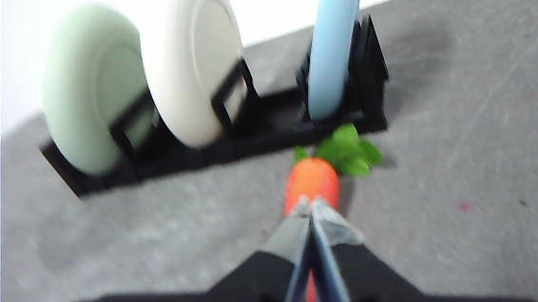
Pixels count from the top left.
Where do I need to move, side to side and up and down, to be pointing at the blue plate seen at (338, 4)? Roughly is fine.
22 mm right, then 42 mm up
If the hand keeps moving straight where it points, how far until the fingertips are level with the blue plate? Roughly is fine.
232 mm
